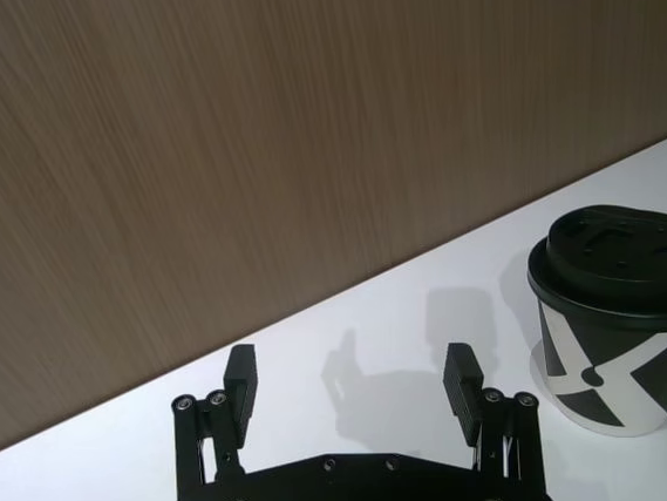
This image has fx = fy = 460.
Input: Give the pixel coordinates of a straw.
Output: I don't see any straw in this image.
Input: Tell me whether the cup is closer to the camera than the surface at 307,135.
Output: yes
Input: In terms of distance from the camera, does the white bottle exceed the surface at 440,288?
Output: The camera can't see the white bottle from here.
